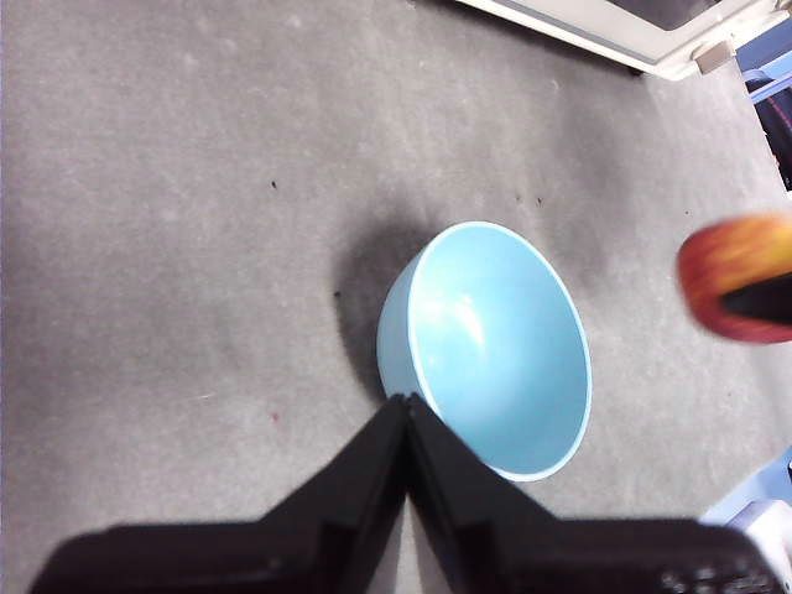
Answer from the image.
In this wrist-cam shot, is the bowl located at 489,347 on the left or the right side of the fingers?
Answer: right
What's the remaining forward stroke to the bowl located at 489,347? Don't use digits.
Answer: nineteen centimetres
